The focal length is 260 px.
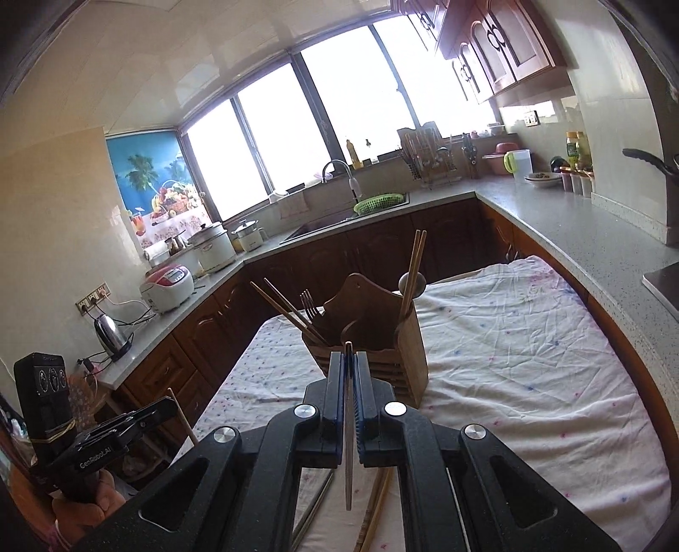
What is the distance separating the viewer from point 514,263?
499 mm

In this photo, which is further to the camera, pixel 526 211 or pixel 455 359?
pixel 526 211

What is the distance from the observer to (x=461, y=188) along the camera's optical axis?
3.793 feet

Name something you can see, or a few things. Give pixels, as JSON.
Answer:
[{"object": "thin metal chopstick", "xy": [348, 458]}, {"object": "fork", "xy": [309, 304]}]

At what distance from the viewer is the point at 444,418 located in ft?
0.934

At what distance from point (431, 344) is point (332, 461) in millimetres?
384

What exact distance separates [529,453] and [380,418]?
0.854ft

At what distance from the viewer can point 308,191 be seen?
5.699 ft

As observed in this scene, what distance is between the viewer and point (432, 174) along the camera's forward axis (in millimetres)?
1380

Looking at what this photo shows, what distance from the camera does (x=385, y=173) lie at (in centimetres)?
155.9

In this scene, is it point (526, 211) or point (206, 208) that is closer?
point (526, 211)

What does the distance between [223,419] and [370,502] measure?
32.8cm

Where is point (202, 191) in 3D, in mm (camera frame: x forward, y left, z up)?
(1987, 1289, 896)

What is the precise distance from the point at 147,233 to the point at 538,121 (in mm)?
2533

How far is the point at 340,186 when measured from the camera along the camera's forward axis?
5.494ft

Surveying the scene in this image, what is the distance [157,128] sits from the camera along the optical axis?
149.6cm

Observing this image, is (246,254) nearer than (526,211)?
No

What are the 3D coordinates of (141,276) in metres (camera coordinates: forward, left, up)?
(1.277, 1.284, 0.087)
